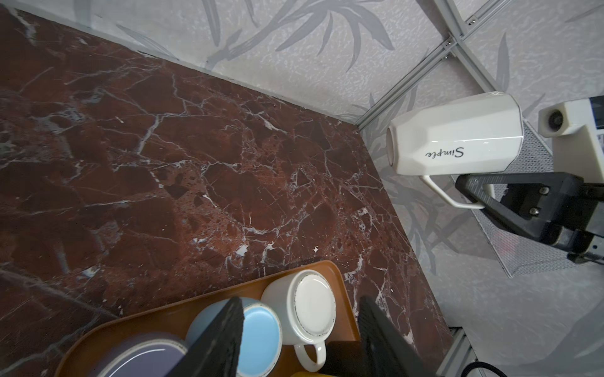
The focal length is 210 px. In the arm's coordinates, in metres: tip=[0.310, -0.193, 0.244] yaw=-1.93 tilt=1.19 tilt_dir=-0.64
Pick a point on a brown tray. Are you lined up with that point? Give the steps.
Brown tray: pixel (170, 318)
Spot straight below the gripper: (184, 338)
Error right in the picture ≈ -0.020 m
Error up in the picture ≈ 0.018 m
Picture right, in the arm's axes = (cos(yaw), sin(yaw)) = (cos(-1.93), sin(-1.93)) = (-0.352, -0.936)
Picture up, in the arm's axes = (-sin(yaw), cos(yaw)) = (0.936, -0.352)
Move = error right × picture right + error up × picture up = -0.020 × (-0.352, -0.936) + 0.018 × (0.936, -0.352) = (0.024, 0.012) m
Target = tip + move = (0.310, -0.193) + (0.024, 0.012) = (0.334, -0.181) m
Distance to move = √(0.024² + 0.012²) = 0.027 m
Lined up (within 0.02 m)? 0.027 ≥ 0.02, so no
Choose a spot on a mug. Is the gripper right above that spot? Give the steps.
Mug: pixel (299, 295)
Spot straight below the gripper: (184, 338)
Error right in the picture ≈ 0.106 m
Error up in the picture ≈ 0.042 m
Picture right, in the arm's axes = (cos(yaw), sin(yaw)) = (cos(-1.93), sin(-1.93)) = (-0.352, -0.936)
Picture up, in the arm's axes = (-sin(yaw), cos(yaw)) = (0.936, -0.352)
Move = error right × picture right + error up × picture up = 0.106 × (-0.352, -0.936) + 0.042 × (0.936, -0.352) = (0.002, -0.114) m
Target = tip + move = (0.310, -0.193) + (0.002, -0.114) = (0.312, -0.307) m
Distance to move = √(0.002² + (-0.114)²) = 0.114 m
Lined up (within 0.02 m)? 0.114 ≥ 0.02, so no
